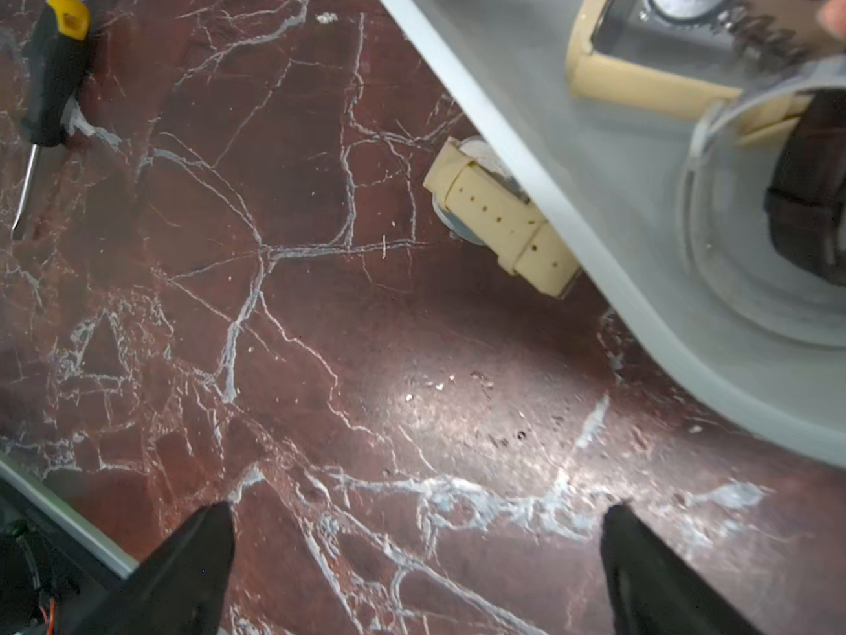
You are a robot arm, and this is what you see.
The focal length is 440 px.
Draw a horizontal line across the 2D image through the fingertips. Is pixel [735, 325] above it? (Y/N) Y.
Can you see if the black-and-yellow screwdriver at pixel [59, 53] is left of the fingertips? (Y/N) Y.
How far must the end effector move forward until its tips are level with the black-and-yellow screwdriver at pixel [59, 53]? 218 mm.
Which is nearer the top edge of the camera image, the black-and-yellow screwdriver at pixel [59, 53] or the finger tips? The black-and-yellow screwdriver at pixel [59, 53].
